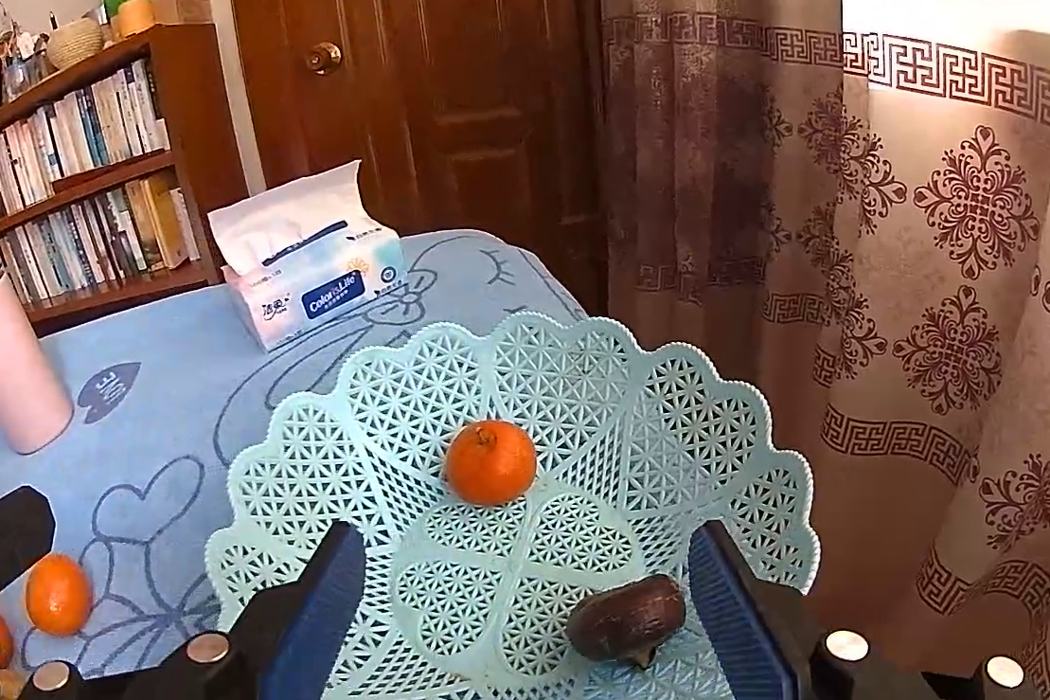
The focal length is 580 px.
Teleop here, how wide is the orange at (489, 461) so I can set the jaws? In mm, please. Reply in plain English.
About 39mm, judging by the image.
The pale blue lattice basket at (457, 688) is how far from the camera? In mm, please. Reply in plain English.
It's 187mm away.
Which is closer to the camera if you compare the orange at (489, 461) and the dark brown fruit at (620, 623)? Reply in plain English.
The dark brown fruit sits closer.
What's the as-the-crow-flies distance from the dark brown fruit at (620, 623) to the pale blue lattice basket at (457, 688)? In mm, please. Reply in plain English.
Around 66mm.
